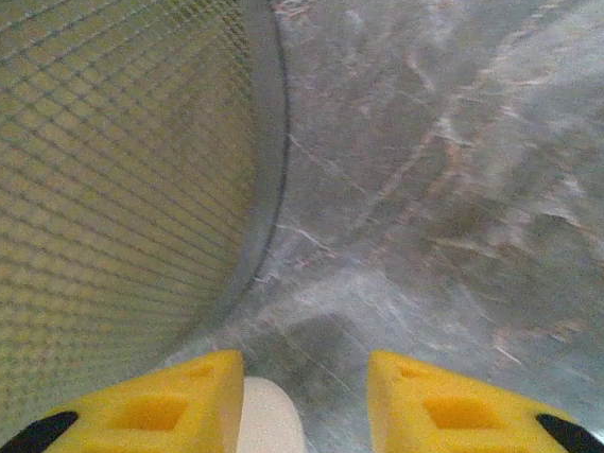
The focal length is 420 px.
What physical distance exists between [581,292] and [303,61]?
0.097 m

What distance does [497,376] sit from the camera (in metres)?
0.113

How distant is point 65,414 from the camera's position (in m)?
0.064

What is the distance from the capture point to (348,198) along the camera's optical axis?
12.6 cm

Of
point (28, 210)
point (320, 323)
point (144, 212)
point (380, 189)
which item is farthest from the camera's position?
point (320, 323)

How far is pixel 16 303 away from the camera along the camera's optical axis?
70mm

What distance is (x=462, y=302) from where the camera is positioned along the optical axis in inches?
4.48

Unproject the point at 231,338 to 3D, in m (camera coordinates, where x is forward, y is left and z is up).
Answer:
(0.165, 0.028, -0.044)

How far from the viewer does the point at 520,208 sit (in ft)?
0.332

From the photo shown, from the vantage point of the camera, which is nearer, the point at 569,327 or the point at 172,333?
the point at 569,327

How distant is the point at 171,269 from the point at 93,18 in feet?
0.188

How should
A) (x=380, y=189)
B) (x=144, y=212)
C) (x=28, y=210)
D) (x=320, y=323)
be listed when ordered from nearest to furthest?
(x=28, y=210)
(x=144, y=212)
(x=380, y=189)
(x=320, y=323)

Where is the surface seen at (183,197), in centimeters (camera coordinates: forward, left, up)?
(9.9, 2.8, 0.7)

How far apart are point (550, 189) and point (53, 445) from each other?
108mm

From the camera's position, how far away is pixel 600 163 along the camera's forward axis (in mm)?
91

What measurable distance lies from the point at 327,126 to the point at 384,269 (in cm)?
4.6

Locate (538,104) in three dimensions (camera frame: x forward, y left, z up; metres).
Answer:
(0.095, -0.055, 0.028)

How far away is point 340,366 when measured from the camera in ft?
0.459

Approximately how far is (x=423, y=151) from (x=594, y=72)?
0.041 m

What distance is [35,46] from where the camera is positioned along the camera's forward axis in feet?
0.221

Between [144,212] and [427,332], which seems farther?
[427,332]

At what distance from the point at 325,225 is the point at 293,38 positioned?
5.9cm

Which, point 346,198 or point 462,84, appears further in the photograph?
point 346,198
